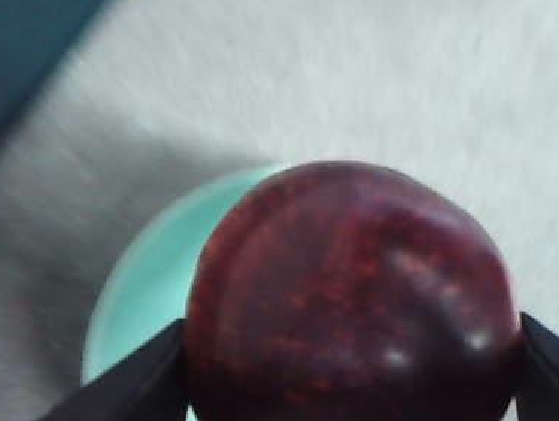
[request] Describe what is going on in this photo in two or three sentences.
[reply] A dark red, shiny plum is held between the black fingers of a gripper, close to the camera. Behind it is a round teal dish-like object on a pale, soft-looking surface. Something dark blue-green shows in the upper left corner.
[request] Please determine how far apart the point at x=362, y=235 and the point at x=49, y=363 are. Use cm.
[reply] 17.2 cm
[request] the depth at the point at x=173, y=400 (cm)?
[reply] 11.3 cm
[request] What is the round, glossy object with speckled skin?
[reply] a plum
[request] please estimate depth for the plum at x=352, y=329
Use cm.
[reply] 10.7 cm
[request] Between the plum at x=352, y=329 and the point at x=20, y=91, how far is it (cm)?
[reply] 20.5 cm
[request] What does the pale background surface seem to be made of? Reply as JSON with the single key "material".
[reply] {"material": "fabric"}
